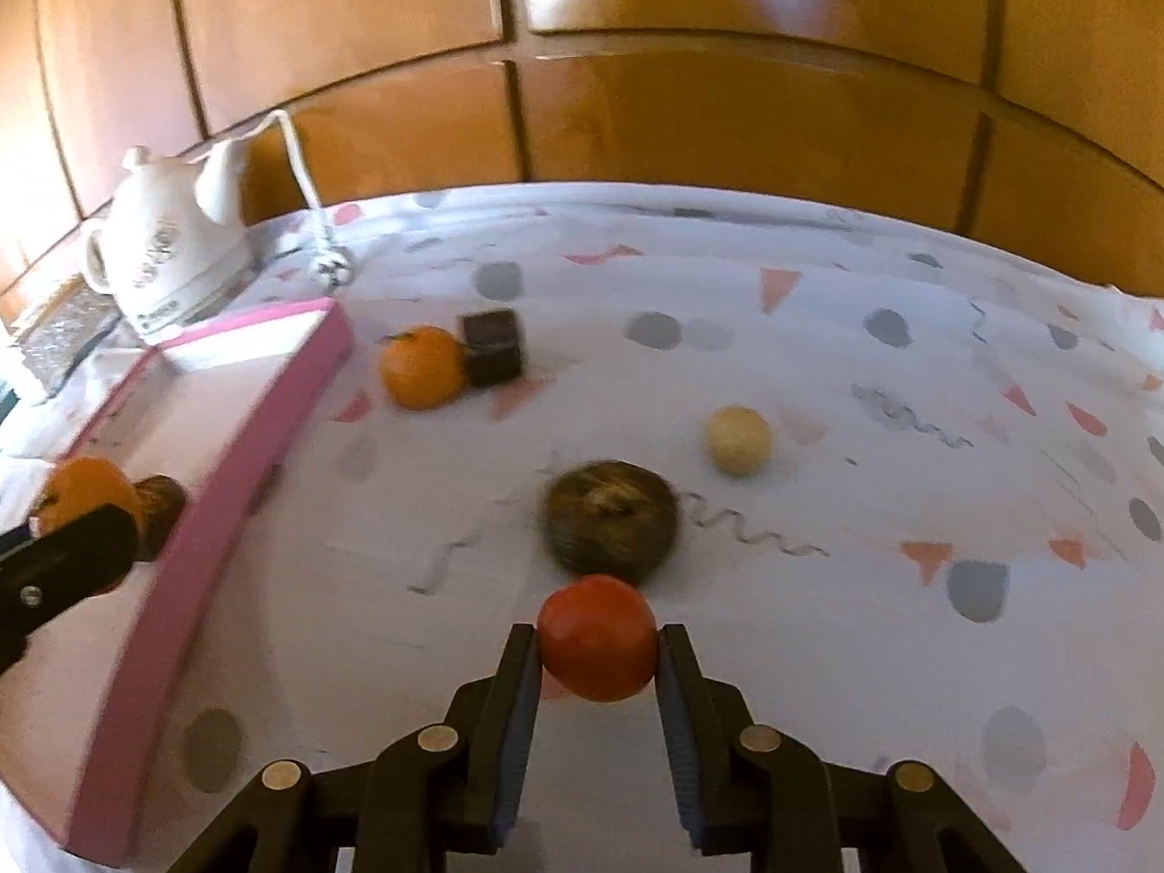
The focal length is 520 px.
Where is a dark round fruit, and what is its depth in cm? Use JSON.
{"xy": [610, 517], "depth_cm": 16.1}
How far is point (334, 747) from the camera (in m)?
0.13
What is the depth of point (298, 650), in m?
0.15
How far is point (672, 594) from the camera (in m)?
0.17
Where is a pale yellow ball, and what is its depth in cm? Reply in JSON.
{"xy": [737, 433], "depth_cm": 19.3}
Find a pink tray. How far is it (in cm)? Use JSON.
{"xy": [214, 402], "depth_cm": 25.2}
